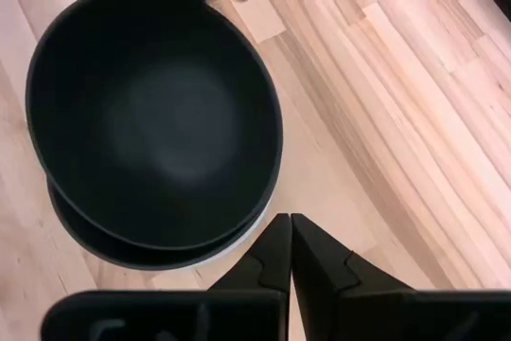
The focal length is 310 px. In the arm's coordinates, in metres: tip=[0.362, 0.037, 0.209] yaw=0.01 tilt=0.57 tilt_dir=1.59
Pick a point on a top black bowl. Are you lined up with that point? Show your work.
Top black bowl: pixel (154, 124)
Spot straight below the gripper: (276, 233)
Gap right in the picture: about -0.089 m
Gap up in the picture: about 0.074 m
Picture right, in the arm's axes = (cos(yaw), sin(yaw)) = (cos(0.01), sin(0.01)) = (1.000, 0.010)
Picture up, in the arm's axes = (-sin(yaw), cos(yaw)) = (-0.010, 1.000)
Move = gap right * picture right + gap up * picture up = -0.089 * (1.000, 0.010) + 0.074 * (-0.010, 1.000) = (-0.090, 0.073) m
Target = tip + move = (0.362, 0.037) + (-0.090, 0.073) = (0.272, 0.110) m
Length of the move = sqrt((-0.090)^2 + 0.073^2) = 0.116 m
Lined up (within 0.02 m)? 0.116 >= 0.02, so no
